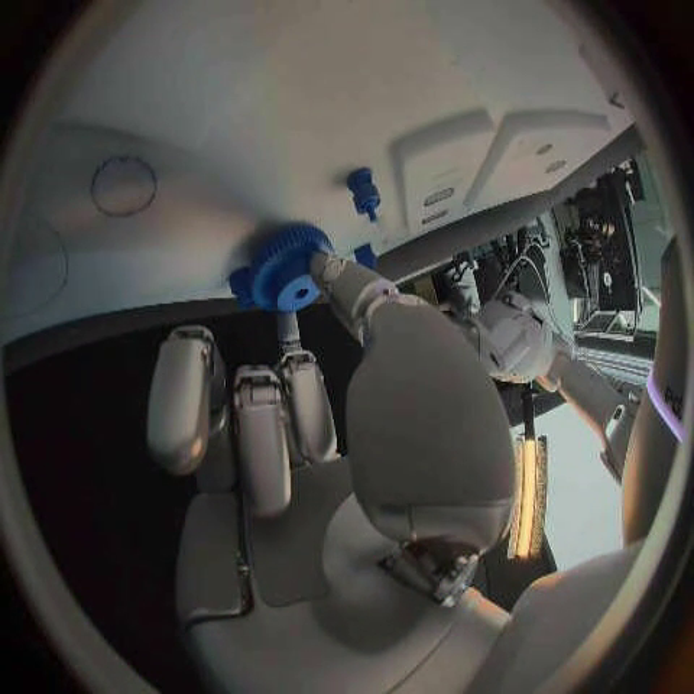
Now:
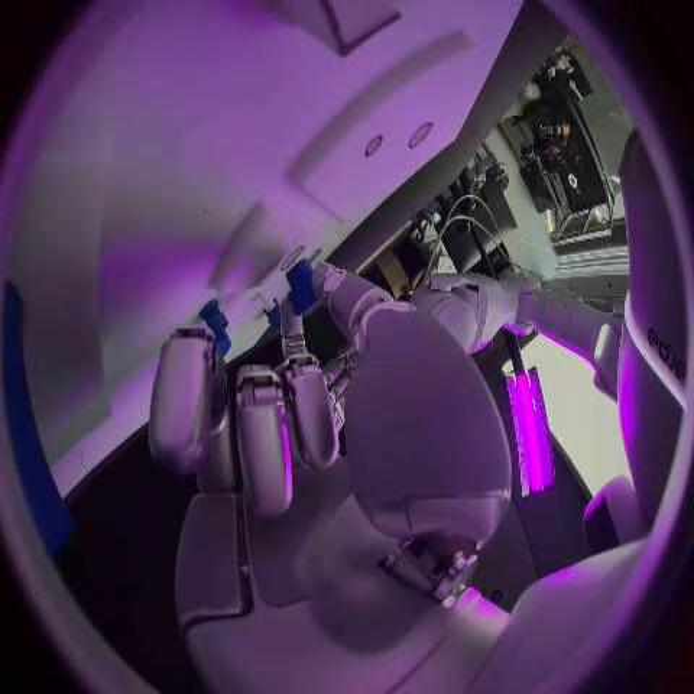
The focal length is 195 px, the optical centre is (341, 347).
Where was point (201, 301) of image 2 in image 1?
[372, 155]
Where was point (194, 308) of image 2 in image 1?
[362, 155]
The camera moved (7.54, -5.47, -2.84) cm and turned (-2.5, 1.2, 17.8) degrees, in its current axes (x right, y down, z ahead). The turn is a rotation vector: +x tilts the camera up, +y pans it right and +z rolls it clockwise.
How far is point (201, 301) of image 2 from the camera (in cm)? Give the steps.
Match in image 1: (372, 155)
Lens distortion: too large to triangulate
Depth by eye ~ 10.0 cm
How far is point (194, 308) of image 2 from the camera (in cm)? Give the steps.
Match in image 1: (362, 155)
Lens distortion: too large to triangulate
Depth by eye ~ 9.9 cm
